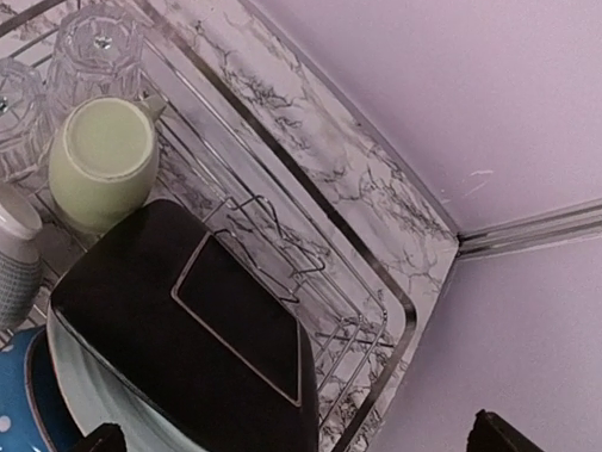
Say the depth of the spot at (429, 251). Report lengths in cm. Maybe 54.7 cm.
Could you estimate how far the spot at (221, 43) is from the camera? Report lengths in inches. The spot at (221, 43) sits about 17.1 in away.
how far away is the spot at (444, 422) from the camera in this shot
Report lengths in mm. Estimated at 418 mm.
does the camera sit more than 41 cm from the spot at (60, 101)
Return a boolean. False
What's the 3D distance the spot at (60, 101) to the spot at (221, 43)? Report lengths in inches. About 10.0 in, straight-line.
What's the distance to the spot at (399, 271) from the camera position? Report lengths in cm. Maybe 50.6 cm.
